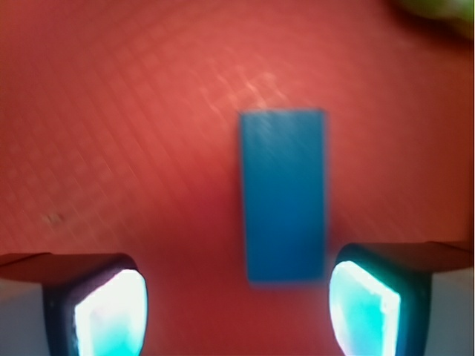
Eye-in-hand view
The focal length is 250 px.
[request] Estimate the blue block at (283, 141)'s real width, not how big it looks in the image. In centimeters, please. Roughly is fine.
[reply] 3 cm
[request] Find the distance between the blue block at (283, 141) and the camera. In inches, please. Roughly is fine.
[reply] 4 in
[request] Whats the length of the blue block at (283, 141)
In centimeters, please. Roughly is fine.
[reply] 7 cm
